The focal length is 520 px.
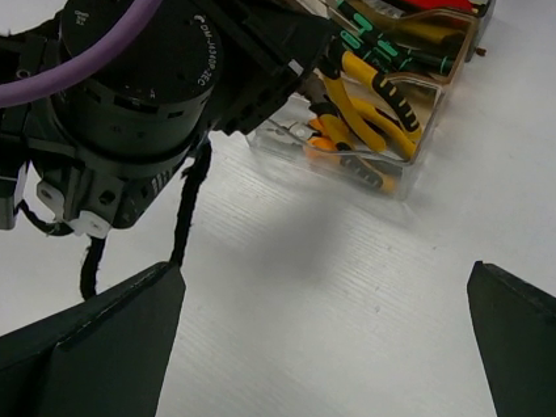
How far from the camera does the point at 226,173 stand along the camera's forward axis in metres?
0.466

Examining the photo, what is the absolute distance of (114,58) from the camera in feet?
0.625

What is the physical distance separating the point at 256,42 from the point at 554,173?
291 millimetres

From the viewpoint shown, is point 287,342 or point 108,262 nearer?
point 287,342

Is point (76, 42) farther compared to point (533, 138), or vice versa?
point (533, 138)

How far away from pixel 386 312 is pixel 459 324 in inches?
2.16

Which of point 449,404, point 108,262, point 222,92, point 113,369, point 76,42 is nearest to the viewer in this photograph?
point 113,369

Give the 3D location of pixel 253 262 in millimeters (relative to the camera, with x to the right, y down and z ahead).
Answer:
(-19, 44, 424)

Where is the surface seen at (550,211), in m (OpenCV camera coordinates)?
(0.221, 0.003, 0.401)

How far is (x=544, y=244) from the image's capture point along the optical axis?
0.390 meters

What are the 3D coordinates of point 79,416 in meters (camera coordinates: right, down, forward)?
(-0.035, 0.037, 0.094)

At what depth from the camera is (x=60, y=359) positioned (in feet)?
0.289

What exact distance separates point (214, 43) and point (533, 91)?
0.360m

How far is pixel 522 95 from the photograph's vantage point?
1.490 ft

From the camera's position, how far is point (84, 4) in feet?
0.640

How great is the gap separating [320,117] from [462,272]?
16.9 centimetres

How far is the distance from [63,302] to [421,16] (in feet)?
1.289

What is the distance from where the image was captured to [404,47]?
0.479 metres

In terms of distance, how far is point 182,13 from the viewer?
209 mm

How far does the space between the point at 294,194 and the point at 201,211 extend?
0.082 m

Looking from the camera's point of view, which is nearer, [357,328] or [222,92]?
[222,92]

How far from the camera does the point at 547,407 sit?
0.299ft

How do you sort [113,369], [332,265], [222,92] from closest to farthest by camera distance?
[113,369] → [222,92] → [332,265]
